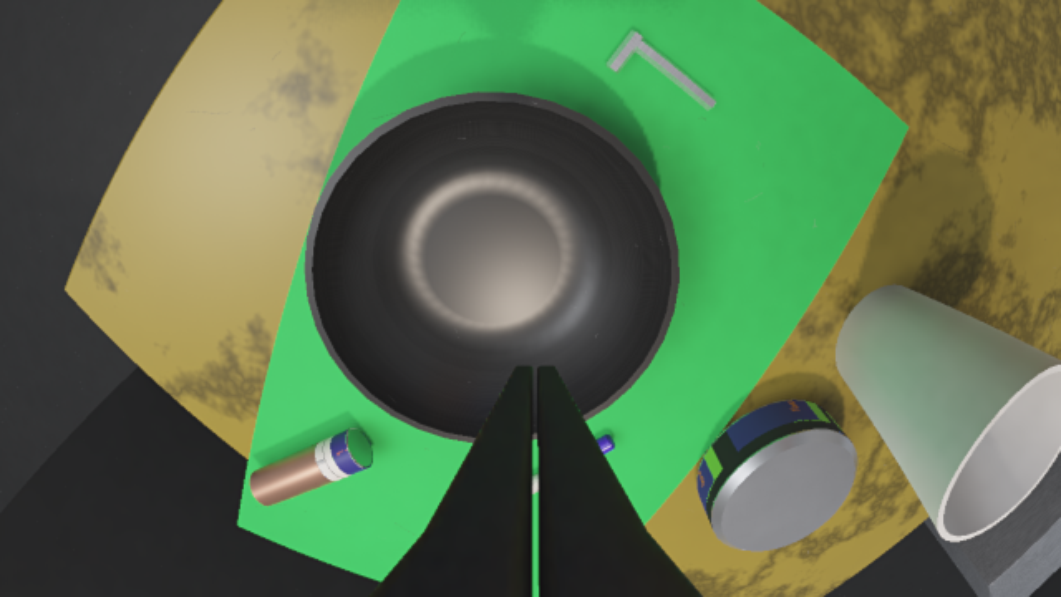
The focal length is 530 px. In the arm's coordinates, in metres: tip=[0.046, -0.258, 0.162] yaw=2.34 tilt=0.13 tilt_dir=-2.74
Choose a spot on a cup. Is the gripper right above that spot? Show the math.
Cup: at (950, 403)
Spot straight below the gripper: (520, 220)
Gap right in the picture ~ 0.153 m
Gap up in the picture ~ -0.043 m
Picture right, in the arm's axes = (cos(yaw), sin(yaw)) = (cos(2.34), sin(2.34)) = (-0.696, 0.718)
Picture up, in the arm's axes = (-sin(yaw), cos(yaw)) = (-0.718, -0.696)
Move = gap right * picture right + gap up * picture up = 0.153 * (-0.696, 0.718) + (-0.043) * (-0.718, -0.696) = (-0.076, 0.140) m
Goal = tip + move = (0.046, -0.258) + (-0.076, 0.140) = (-0.030, -0.118) m
Length of the move = sqrt((-0.076)**2 + 0.140**2) = 0.159 m
Lined up (within 0.02 m)? 0.159 >= 0.02, so no
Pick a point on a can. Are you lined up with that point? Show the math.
Can: at (776, 475)
Spot straight below the gripper: (520, 220)
Gap right in the picture ~ 0.119 m
Gap up in the picture ~ -0.113 m
Picture right, in the arm's axes = (cos(yaw), sin(yaw)) = (cos(2.34), sin(2.34)) = (-0.696, 0.718)
Picture up, in the arm's axes = (-sin(yaw), cos(yaw)) = (-0.718, -0.696)
Move = gap right * picture right + gap up * picture up = 0.119 * (-0.696, 0.718) + (-0.113) * (-0.718, -0.696) = (-0.002, 0.164) m
Goal = tip + move = (0.046, -0.258) + (-0.002, 0.164) = (0.044, -0.094) m
Length of the move = sqrt((-0.002)**2 + 0.164**2) = 0.164 m
Lined up (within 0.02 m)? 0.164 >= 0.02, so no
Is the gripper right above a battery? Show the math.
Battery: at (312, 468)
Spot straight below the gripper: (520, 220)
Gap right in the picture ~ -0.102 m
Gap up in the picture ~ -0.111 m
Picture right, in the arm's axes = (cos(yaw), sin(yaw)) = (cos(2.34), sin(2.34)) = (-0.696, 0.718)
Picture up, in the arm's axes = (-sin(yaw), cos(yaw)) = (-0.718, -0.696)
Move = gap right * picture right + gap up * picture up = -0.102 * (-0.696, 0.718) + (-0.111) * (-0.718, -0.696) = (0.151, 0.004) m
Goal = tip + move = (0.046, -0.258) + (0.151, 0.004) = (0.197, -0.254) m
Length of the move = sqrt(0.151**2 + 0.004**2) = 0.151 m
Lined up (within 0.02 m)? 0.151 >= 0.02, so no
